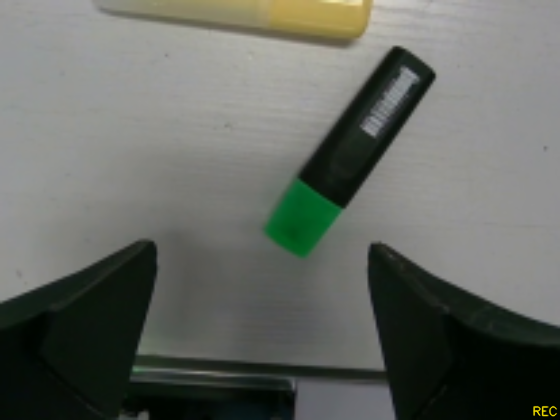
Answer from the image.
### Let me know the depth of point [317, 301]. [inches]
8.8 inches.

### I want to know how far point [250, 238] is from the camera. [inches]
8.4 inches.

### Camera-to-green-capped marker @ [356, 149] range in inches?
7.2 inches.

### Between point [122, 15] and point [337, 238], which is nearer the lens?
Point [122, 15].

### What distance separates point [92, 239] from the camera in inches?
8.4 inches.

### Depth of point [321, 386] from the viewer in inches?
9.3 inches.

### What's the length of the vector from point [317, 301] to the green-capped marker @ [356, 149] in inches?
3.4 inches.

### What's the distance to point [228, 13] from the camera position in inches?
6.6 inches.

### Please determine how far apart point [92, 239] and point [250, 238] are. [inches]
3.3 inches.

